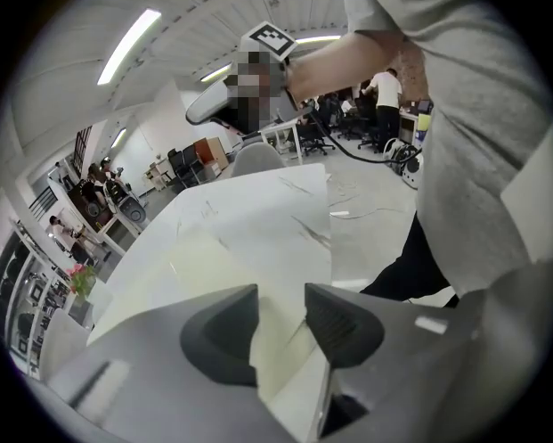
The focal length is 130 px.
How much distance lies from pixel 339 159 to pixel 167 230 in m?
2.622

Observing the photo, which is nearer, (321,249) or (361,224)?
(321,249)

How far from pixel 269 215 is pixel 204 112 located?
219 mm

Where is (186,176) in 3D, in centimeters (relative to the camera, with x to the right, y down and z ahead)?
(-211.5, -106.4, 270.9)

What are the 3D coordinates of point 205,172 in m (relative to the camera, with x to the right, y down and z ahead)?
(-1.777, -1.219, 2.992)

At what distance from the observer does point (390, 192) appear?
1277 millimetres

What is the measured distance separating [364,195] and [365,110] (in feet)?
6.785

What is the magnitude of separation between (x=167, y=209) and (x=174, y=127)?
3751 mm

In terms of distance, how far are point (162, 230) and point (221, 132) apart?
4594 mm

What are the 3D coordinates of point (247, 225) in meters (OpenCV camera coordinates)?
(-0.064, 0.010, 0.287)

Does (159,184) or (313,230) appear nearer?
(313,230)

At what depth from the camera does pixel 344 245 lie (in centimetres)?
104.6

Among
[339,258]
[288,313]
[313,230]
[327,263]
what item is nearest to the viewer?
[288,313]

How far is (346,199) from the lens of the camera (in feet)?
4.629

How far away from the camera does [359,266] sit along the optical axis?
89.2 centimetres

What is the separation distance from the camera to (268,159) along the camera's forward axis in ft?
2.426

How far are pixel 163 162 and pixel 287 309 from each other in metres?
4.525

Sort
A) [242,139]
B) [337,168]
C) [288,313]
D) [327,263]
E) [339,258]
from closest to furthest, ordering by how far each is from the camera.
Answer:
[288,313] < [327,263] < [339,258] < [337,168] < [242,139]

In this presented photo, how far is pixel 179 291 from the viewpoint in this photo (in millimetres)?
208

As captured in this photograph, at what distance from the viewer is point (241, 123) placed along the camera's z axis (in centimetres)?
18.2

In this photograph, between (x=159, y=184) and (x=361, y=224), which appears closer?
(x=361, y=224)

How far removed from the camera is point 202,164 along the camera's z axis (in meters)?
2.809

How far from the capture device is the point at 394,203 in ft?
3.779
